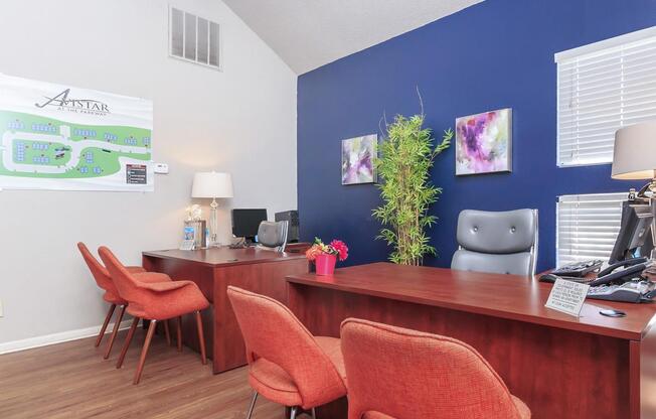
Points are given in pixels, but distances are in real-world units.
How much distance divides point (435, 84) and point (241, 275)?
2605 mm

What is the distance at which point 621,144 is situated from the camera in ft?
7.16

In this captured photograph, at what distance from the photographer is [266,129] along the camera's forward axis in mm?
5031

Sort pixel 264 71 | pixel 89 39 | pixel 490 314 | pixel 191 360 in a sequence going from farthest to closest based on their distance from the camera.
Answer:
pixel 264 71 > pixel 89 39 > pixel 191 360 > pixel 490 314

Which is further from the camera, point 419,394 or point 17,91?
point 17,91

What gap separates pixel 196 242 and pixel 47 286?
49.5 inches

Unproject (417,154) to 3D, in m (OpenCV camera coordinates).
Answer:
(0.81, -0.50, 3.73)

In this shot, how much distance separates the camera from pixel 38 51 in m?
3.42

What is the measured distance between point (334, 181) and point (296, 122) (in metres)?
1.07

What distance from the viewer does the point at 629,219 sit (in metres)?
1.78

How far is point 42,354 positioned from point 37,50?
8.08ft

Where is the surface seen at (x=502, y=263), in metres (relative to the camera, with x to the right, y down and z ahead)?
(1.05, 0.32, 2.47)

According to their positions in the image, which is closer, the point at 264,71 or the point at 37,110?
the point at 37,110

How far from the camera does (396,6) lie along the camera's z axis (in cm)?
400

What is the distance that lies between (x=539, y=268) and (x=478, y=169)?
3.15ft

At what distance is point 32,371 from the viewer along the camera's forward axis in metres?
2.83

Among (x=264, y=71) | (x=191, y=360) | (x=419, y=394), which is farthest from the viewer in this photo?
(x=264, y=71)

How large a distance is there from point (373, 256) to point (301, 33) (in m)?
2.69

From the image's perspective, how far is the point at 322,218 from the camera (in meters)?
5.12

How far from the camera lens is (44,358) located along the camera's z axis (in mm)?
3090

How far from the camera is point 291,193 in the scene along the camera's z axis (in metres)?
5.35

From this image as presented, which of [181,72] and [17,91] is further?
[181,72]

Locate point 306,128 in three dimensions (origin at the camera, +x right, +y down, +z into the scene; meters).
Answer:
(-0.28, -1.05, 5.31)
